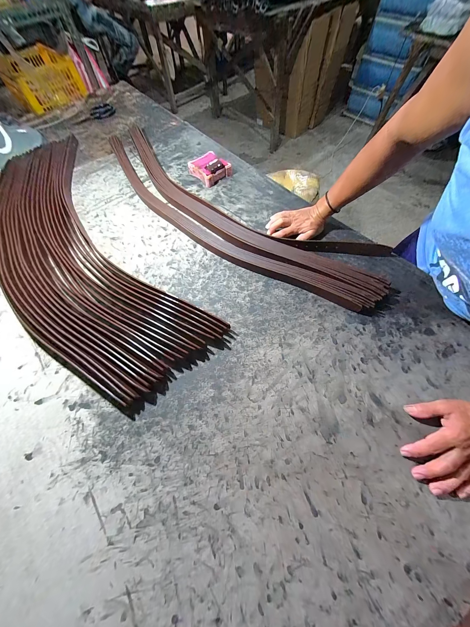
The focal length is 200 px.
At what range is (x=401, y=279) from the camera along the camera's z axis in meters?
0.473

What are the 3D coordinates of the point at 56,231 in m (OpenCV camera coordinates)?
(-0.523, -0.239, 0.596)

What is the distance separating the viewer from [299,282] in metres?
0.471

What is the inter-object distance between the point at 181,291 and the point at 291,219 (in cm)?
34.9

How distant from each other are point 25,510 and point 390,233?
213.4 cm

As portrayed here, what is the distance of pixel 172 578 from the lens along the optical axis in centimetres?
29.1

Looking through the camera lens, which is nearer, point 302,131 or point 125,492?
point 125,492

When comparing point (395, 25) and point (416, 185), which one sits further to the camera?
point (416, 185)

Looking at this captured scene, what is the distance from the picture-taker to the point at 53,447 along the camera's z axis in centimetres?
36.9

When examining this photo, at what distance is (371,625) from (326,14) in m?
2.729

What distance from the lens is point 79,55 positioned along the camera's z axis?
0.984 m

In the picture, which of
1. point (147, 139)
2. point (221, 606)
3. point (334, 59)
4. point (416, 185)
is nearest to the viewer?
point (221, 606)

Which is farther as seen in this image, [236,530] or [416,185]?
[416,185]

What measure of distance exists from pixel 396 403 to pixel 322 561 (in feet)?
0.871

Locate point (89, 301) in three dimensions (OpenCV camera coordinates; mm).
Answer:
(-339, -28, 473)

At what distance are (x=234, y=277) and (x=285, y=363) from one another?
24.5 centimetres

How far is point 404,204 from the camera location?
1563mm

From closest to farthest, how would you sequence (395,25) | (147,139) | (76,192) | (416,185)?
(76,192) < (147,139) < (395,25) < (416,185)

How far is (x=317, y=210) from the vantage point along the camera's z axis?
0.523 metres

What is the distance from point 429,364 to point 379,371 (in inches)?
3.72

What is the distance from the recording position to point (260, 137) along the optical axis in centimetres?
215.8

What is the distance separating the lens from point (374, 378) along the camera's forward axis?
0.391m

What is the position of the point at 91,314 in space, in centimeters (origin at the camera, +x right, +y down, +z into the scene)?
(-32.4, 0.2, 45.9)
